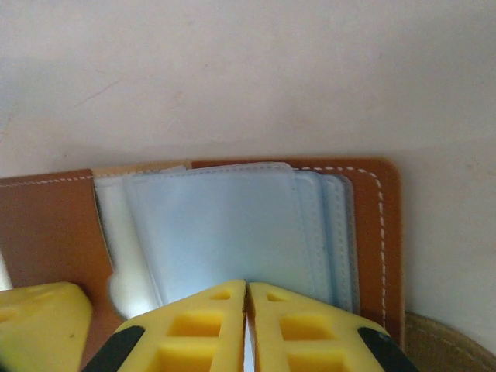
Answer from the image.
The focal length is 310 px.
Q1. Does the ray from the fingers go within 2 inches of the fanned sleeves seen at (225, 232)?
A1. Yes

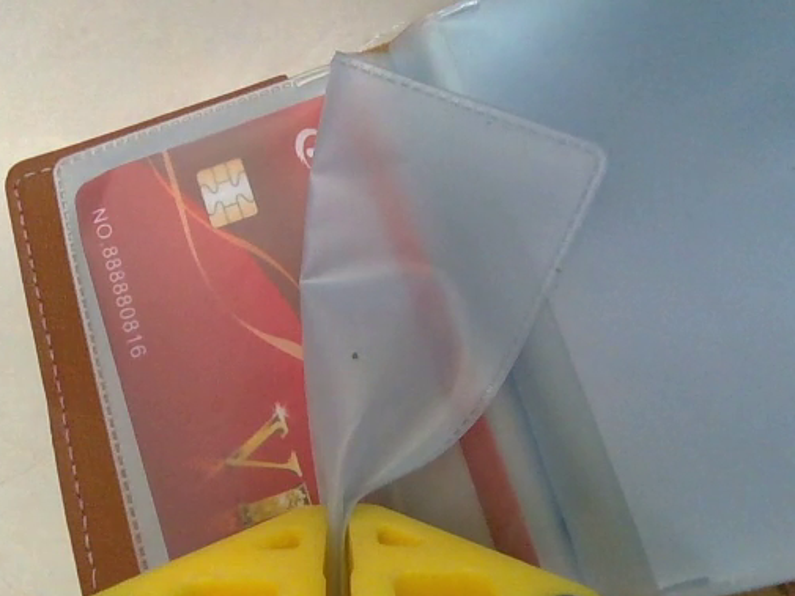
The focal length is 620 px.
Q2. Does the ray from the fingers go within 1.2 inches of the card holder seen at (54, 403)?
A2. No

